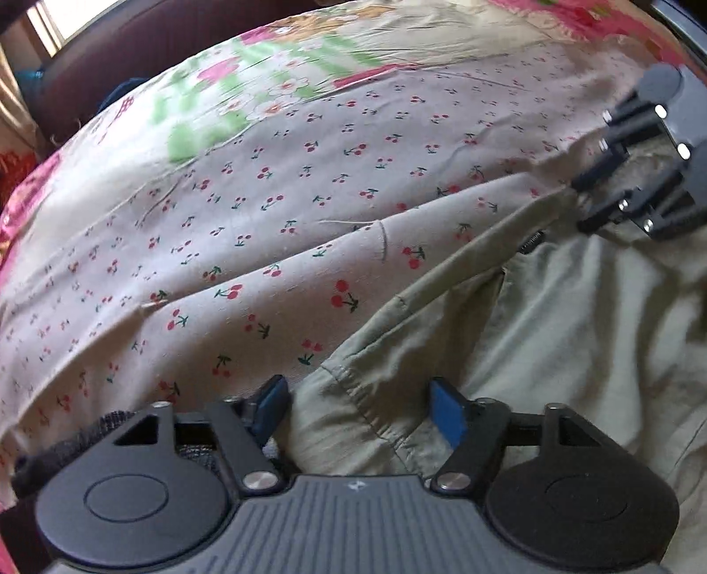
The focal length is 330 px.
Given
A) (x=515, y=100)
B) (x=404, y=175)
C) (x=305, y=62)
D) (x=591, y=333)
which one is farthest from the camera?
(x=305, y=62)

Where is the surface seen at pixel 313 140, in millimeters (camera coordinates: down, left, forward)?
(-139, 35, 253)

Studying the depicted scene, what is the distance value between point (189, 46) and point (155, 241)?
1.63 meters

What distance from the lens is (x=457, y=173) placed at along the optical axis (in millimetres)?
205

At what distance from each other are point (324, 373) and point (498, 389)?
0.08 meters

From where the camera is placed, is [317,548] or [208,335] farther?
[208,335]

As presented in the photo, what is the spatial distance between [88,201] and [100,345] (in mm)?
265

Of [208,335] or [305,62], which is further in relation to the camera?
[305,62]

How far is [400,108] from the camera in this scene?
0.26 meters

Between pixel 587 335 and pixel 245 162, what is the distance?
28.5cm

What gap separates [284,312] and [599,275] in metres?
0.18

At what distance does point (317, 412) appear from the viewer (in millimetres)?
134

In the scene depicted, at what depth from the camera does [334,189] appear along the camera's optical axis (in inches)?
8.57

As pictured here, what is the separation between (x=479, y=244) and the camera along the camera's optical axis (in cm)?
17.2

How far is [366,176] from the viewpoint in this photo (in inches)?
8.62

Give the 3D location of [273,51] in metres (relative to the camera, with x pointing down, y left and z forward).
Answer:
(-0.441, 0.142, 0.436)

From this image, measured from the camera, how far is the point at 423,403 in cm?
13.6

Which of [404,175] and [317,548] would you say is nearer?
[317,548]

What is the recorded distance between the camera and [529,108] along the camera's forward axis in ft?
0.81

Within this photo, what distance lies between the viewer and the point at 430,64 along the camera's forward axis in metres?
0.31

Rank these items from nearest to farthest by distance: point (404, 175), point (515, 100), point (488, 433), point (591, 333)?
point (488, 433)
point (591, 333)
point (404, 175)
point (515, 100)

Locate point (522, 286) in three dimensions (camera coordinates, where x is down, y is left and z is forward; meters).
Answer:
(-0.009, -0.091, 0.162)

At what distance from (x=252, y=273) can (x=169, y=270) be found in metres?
0.07
